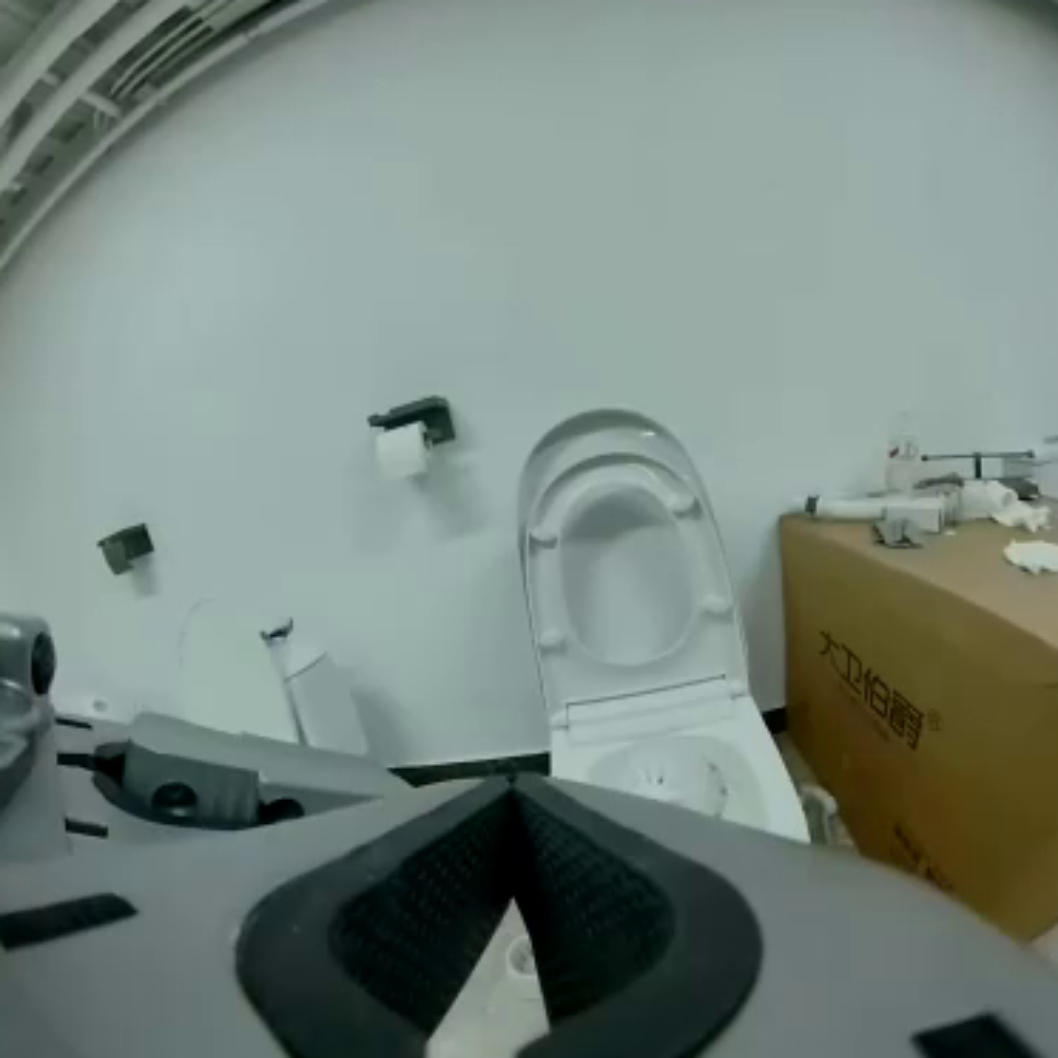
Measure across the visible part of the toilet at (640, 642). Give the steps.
Physical span ≈ 38.0 cm
Endpoints: (537, 673), (736, 614)
Apparent span = √((736 - 537)² + (673 - 614)²) = 208 px
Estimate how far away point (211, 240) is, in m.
0.925
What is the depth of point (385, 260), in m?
0.912
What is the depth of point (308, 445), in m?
1.069
